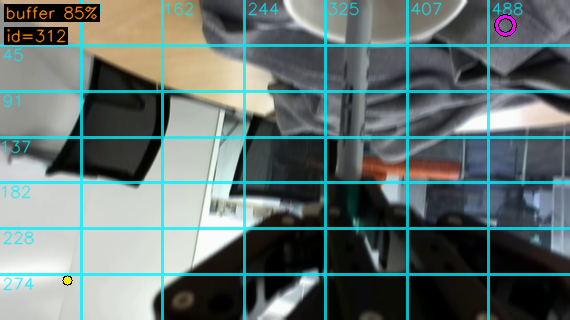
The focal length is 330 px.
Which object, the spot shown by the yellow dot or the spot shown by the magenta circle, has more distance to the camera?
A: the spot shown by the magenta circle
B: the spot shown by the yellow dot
B
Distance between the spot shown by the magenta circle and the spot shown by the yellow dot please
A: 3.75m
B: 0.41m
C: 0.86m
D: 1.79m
D
